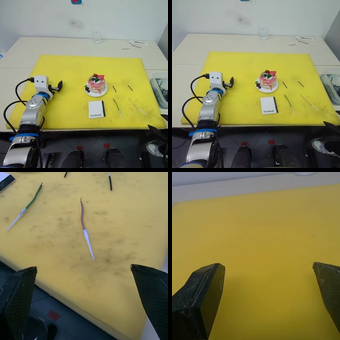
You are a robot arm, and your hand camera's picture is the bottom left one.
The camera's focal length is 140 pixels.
Estimate depth: the brownish candle located at (x=82, y=215). In centimeters, please.
Answer:
Roughly 19.6 cm
Compute the norm of the vector from the brownish candle located at (x=82, y=215) to the surface at (x=151, y=231). In centimeters, please.
Answer:
Roughly 9.5 cm
depth from camera for the surface at (x=9, y=279)
In centimeters, please.
Answer:
Roughly 7.2 cm
The surface at (x=8, y=182) is how far from the camera (centimeters)?
Answer:
Roughly 22.5 cm
Depth check: which is nearer the camera, the surface at (x=9, y=334) or the surface at (x=133, y=188)?
Answer:
The surface at (x=9, y=334)
Check: the surface at (x=110, y=287) nearer than 30 cm to camera? True or false?
Answer:
True
